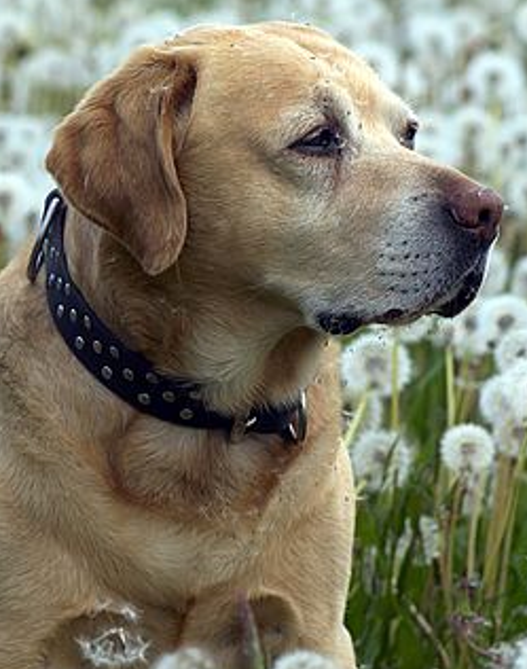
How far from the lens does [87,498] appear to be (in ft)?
13.4

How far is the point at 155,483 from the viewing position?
13.7 feet

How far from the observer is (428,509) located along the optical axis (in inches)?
208

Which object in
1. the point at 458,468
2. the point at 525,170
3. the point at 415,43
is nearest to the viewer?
the point at 458,468

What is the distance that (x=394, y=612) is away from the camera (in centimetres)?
507

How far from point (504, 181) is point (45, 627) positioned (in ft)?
10.6

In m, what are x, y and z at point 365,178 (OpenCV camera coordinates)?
(0.18, -0.27, 4.17)

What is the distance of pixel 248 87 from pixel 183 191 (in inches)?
8.7

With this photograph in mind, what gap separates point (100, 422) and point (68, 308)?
0.21 meters

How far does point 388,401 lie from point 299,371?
1.59 metres

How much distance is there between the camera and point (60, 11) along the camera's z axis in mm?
8917

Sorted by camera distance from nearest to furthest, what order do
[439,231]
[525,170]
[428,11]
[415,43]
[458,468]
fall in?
[439,231] → [458,468] → [525,170] → [415,43] → [428,11]

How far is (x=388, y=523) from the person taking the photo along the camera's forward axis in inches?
203

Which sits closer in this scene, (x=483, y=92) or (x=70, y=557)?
(x=70, y=557)

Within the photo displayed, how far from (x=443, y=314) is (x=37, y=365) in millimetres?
717

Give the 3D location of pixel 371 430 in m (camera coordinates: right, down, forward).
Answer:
(0.25, 0.22, 5.42)

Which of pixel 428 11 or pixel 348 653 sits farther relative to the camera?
pixel 428 11

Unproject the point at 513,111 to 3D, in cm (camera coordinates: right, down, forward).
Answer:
(83, -74, 790)

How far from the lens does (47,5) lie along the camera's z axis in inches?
352

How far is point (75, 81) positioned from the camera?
801 cm

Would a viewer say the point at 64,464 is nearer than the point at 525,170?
Yes

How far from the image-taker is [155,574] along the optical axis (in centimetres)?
408

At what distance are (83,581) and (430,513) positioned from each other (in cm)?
139
